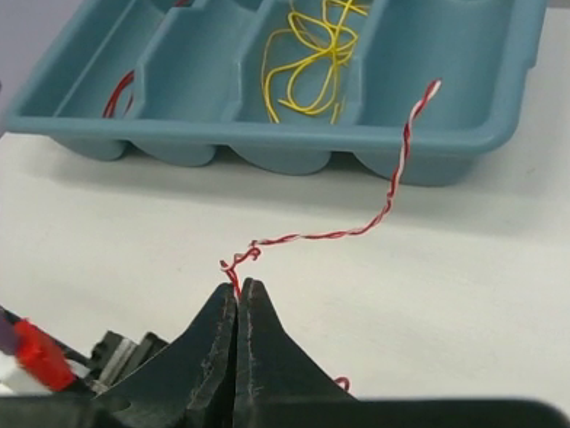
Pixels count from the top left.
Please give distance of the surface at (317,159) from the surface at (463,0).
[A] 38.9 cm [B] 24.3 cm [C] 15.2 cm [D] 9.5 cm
[B] 24.3 cm
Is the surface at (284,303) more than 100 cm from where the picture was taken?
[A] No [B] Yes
[A] No
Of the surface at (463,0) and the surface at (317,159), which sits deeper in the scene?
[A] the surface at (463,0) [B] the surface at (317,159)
[A] the surface at (463,0)
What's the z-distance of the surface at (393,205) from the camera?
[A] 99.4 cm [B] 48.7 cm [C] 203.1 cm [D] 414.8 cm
[B] 48.7 cm
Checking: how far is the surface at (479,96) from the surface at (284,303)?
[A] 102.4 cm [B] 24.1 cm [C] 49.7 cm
[B] 24.1 cm
